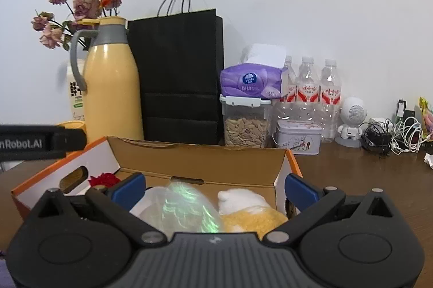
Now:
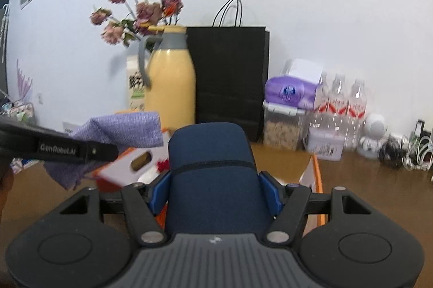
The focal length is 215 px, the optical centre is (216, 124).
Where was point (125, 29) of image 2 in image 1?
[65, 31]
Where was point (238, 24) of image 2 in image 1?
[186, 12]
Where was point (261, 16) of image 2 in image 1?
[212, 1]
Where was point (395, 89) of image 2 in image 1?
[370, 69]
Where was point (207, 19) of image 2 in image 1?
[153, 12]
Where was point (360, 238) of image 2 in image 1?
on the gripper
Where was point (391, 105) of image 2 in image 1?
[367, 87]
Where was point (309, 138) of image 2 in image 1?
[279, 133]
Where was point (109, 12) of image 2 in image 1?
[51, 16]
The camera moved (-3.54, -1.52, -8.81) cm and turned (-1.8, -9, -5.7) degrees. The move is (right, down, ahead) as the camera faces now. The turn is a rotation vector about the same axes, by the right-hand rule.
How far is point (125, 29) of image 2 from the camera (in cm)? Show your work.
In image 1: (65, 31)
Lens distortion: too large to triangulate
Depth by eye: about 61.8 cm
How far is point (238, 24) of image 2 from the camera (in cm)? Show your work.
In image 1: (186, 12)
Lens distortion: too large to triangulate
Depth by eye: about 63.8 cm
